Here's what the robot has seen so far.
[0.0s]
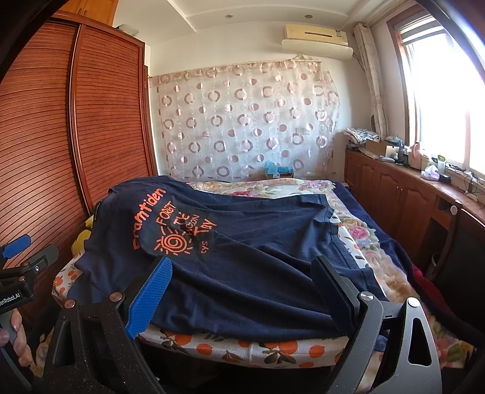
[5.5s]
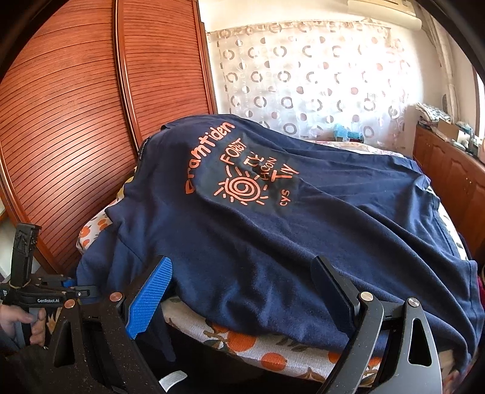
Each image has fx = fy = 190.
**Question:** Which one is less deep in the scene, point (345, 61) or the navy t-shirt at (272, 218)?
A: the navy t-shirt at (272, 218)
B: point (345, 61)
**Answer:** A

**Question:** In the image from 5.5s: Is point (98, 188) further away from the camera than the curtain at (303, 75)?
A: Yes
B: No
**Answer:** B

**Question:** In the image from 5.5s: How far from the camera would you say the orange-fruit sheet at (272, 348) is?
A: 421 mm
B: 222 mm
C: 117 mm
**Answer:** C

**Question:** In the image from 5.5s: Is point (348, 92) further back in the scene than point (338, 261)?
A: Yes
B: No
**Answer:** A

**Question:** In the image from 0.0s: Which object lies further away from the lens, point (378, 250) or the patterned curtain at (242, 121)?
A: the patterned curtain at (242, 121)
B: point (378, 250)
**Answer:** A

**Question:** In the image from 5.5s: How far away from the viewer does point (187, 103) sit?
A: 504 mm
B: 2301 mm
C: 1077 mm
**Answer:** C

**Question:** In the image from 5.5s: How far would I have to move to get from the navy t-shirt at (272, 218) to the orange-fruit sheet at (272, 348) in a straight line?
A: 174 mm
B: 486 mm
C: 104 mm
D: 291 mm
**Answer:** A

